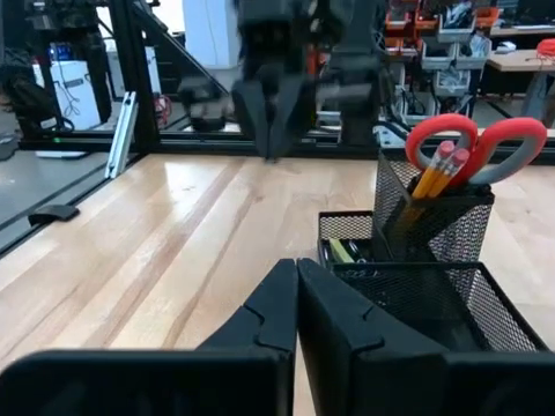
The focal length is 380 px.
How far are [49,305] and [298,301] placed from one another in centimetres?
31.2

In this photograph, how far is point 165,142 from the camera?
64.9cm

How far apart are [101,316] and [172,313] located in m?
0.060

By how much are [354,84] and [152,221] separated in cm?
27.0

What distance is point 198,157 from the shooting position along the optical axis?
624mm

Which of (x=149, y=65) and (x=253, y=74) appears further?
(x=149, y=65)

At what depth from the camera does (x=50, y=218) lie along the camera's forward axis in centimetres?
45.0

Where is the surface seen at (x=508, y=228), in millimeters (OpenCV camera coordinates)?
(238, 21, 401)

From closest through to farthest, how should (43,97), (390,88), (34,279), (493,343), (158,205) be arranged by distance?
(493,343)
(34,279)
(158,205)
(390,88)
(43,97)

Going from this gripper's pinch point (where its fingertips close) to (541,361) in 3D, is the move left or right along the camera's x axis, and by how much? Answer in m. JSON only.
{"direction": "right", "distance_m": 0.020}

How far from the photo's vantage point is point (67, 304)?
0.315 meters

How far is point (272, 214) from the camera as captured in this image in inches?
17.56

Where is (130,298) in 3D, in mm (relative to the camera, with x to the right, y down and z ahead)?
(-129, 79, 321)

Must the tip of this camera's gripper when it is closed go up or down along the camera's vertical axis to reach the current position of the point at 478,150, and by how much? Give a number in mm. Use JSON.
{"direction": "up", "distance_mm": 52}

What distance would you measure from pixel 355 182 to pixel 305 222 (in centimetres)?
12.7

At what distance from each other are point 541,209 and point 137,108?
1.916 feet

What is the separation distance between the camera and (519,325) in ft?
0.698

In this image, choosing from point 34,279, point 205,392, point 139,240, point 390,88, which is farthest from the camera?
point 390,88

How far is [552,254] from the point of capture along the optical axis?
35.8cm

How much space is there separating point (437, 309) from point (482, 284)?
38mm

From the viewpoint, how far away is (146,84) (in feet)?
1.999

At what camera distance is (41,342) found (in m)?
0.278

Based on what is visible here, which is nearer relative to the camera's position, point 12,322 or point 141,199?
point 12,322

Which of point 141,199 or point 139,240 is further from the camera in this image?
point 141,199

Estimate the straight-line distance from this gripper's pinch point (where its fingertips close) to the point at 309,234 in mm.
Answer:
296

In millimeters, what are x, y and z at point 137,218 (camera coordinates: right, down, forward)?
(-170, 13, 445)

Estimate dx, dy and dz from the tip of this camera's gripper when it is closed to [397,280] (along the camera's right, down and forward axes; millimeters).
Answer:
(76, 30, 151)
